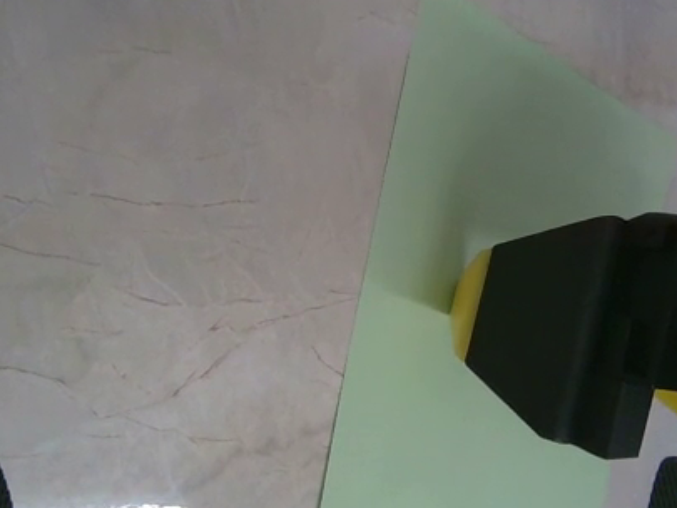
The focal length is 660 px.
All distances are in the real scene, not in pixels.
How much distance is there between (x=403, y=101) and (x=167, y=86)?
0.259 ft

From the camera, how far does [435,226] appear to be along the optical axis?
219 mm

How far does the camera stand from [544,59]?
0.813ft

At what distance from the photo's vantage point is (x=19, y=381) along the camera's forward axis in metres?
0.14

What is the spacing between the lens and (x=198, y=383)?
167 mm

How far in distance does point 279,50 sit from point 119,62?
44mm

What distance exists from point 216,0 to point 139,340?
83 mm

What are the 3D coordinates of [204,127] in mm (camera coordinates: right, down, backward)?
(-32, -31, -158)

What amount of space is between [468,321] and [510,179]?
7.0 cm

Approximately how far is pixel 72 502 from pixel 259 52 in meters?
0.12

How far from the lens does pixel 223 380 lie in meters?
0.17

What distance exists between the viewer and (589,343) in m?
0.17

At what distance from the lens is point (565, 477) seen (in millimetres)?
304

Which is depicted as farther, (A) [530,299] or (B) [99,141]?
(A) [530,299]

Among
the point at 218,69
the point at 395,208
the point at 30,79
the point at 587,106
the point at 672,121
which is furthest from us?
the point at 672,121

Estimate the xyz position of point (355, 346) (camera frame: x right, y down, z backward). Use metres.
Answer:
(0.005, 0.028, -0.202)

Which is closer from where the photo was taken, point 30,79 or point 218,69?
point 30,79

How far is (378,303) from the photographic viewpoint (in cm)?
20.7

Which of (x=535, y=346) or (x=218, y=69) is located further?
(x=535, y=346)

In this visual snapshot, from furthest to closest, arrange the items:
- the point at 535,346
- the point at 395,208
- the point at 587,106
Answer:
the point at 587,106 > the point at 395,208 > the point at 535,346

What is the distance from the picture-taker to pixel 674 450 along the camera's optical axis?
389mm

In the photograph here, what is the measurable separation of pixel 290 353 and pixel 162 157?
6.7cm

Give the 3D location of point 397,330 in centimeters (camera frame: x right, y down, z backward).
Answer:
(1.9, 2.5, -21.4)
